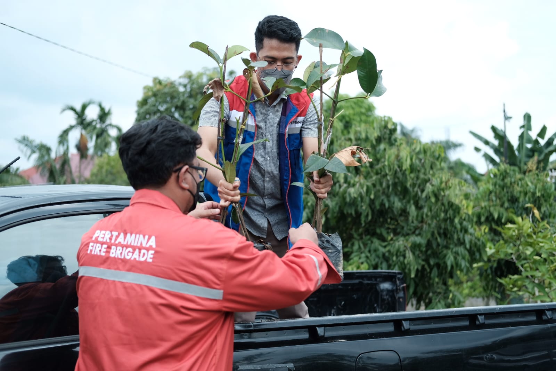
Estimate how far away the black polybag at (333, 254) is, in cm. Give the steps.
Endpoints: (336, 232), (342, 280)
Real size ~ 18.2 cm
Apparent size = sqrt((342 - 336)**2 + (280 - 232)**2) = 48 px
Focal length ~ 520 px
Distance = focal length * real size / apparent size = 520 * 18.2 / 48 = 197.2 cm
